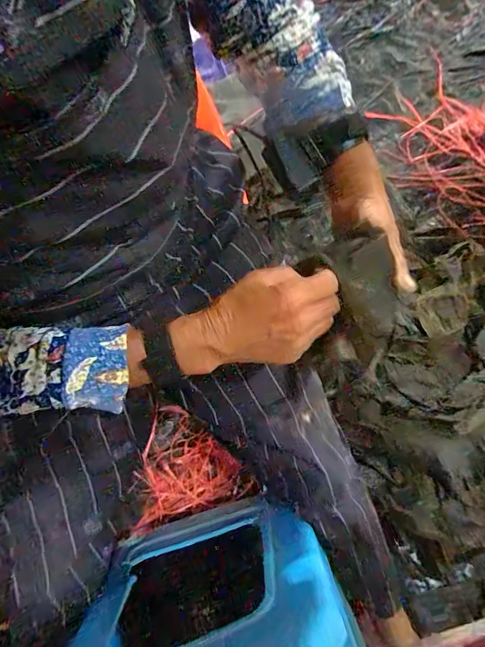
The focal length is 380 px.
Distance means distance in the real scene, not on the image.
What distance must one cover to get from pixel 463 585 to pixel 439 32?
4.028 feet

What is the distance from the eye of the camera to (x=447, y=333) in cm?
69.5

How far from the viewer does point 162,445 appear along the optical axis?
2.386 ft

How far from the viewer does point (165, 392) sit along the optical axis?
2.459 ft

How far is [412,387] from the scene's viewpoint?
0.667m

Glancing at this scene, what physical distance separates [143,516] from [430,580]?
537 millimetres

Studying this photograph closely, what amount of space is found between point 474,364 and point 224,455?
0.481 meters

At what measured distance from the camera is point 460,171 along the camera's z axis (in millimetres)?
854

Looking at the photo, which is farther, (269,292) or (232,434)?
(232,434)

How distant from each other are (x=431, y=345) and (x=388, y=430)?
0.175 metres

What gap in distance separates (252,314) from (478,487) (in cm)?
59.7

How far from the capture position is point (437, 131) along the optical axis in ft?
2.836

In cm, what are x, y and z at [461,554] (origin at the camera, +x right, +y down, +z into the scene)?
(38.4, 40.6, 66.1)

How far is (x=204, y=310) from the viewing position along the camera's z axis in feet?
1.030

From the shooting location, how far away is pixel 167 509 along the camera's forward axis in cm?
69.0

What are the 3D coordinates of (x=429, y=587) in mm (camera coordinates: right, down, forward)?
(337, 476, 679)

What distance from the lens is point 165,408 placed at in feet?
2.442

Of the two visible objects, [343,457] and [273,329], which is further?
[343,457]

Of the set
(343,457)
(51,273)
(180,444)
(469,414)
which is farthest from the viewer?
(180,444)

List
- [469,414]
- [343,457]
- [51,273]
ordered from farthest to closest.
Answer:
1. [469,414]
2. [343,457]
3. [51,273]

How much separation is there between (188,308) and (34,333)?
13.9cm

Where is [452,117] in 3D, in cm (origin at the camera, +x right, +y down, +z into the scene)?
(48.1, -47.3, 86.6)

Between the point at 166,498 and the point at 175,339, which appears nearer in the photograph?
the point at 175,339
